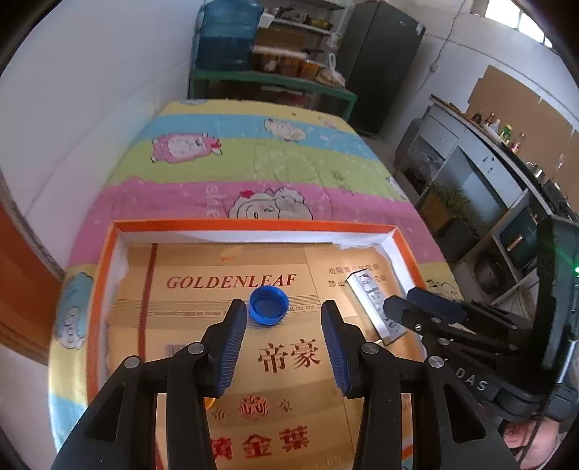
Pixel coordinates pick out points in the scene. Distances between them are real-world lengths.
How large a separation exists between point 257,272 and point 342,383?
0.14 m

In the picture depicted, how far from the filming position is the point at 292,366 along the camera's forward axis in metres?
0.15

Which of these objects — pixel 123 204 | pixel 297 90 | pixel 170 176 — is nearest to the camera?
pixel 123 204

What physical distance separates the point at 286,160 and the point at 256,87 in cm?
154.4

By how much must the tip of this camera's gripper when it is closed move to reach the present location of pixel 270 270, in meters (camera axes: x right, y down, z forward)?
(-0.013, -0.014, 0.071)

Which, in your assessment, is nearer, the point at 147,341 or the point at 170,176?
the point at 147,341

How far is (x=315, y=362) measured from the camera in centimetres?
15.7

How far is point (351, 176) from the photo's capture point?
351 millimetres

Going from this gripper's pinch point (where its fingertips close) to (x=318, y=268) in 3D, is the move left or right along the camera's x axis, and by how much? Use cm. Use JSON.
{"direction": "right", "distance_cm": 3.2}

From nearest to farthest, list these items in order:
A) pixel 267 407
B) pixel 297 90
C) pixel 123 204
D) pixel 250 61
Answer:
1. pixel 267 407
2. pixel 123 204
3. pixel 250 61
4. pixel 297 90

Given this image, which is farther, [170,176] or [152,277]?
[170,176]

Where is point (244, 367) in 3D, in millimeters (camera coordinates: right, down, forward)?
(-29, 86, 142)

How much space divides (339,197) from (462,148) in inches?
47.71

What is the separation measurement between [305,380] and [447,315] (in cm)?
12.7

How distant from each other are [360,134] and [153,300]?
2.38 meters

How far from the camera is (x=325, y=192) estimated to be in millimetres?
302

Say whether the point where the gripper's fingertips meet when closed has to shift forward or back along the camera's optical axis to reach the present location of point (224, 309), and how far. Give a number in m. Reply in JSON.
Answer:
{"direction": "forward", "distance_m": 0.037}

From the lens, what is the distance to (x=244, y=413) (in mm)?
123

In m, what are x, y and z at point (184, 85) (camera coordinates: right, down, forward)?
(-0.397, -0.640, 0.642)

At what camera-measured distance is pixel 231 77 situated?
0.75m

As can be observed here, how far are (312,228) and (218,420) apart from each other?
186mm

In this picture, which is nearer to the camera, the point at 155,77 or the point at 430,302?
the point at 430,302

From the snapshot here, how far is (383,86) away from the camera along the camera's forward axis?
5.189ft

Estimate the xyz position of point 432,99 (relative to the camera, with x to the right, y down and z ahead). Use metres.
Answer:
(0.937, -0.941, 0.948)

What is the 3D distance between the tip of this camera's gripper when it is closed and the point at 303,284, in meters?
0.07

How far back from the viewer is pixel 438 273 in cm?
26.4

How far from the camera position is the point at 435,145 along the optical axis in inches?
42.31
